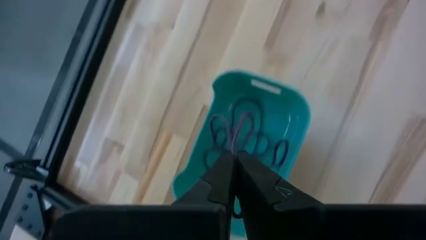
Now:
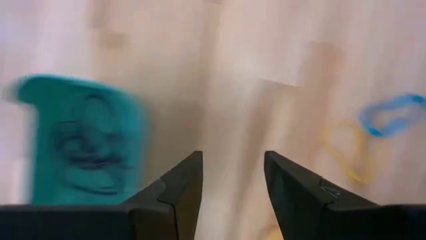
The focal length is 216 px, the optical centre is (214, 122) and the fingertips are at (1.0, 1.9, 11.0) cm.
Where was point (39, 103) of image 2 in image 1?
[219, 94]
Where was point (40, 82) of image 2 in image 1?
[229, 77]
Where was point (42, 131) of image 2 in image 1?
[209, 116]
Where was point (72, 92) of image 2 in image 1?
[239, 92]
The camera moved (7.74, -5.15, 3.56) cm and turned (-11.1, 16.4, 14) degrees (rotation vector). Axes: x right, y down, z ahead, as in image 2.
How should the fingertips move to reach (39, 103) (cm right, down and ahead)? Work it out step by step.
Same point in image 1: (219, 94)
Lens distortion: small
Without the rotation = (219, 94) rotated by (11.1, -16.4, -14) degrees = (142, 55)
Shift in x = 142 − 39 = 103 px
Pixels from centre = 142 − 214 = -72 px
Depth = (focal length × move right − pixels from centre × move ahead) / shift = (216 × 7.74 − (-72) × 3.56) / 103 = (1671.84 − (-256.32)) / 103 = 1928.16 / 103 = 18.7 cm
Right of the camera ≈ -15.4 cm
Down from the camera ≈ -1.6 cm
Offset = (right, down, depth) − fingertips = (-15.4, -1.6, 18.7) − (1.0, 1.9, 11.0) = (-16.4, -3.5, 7.7) cm
Between the fingers? no
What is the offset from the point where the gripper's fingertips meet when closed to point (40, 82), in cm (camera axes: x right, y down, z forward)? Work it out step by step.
Same point in image 1: (229, 77)
Lens distortion: small
Without the rotation = (229, 77) rotated by (11.1, -16.4, -14) degrees = (148, 34)
Shift in x = 148 − 40 = 108 px
Pixels from centre = 148 − 214 = -66 px
Depth = (focal length × move right − pixels from centre × move ahead) / shift = (216 × 7.74 − (-66) × 3.56) / 108 = (1671.84 − (-234.96)) / 108 = 1906.8 / 108 = 17.7 cm
Right of the camera ≈ -14.5 cm
Down from the camera ≈ -3.3 cm
Offset = (right, down, depth) − fingertips = (-14.5, -3.3, 17.7) − (1.0, 1.9, 11.0) = (-15.5, -5.2, 6.7) cm
Between the fingers? no
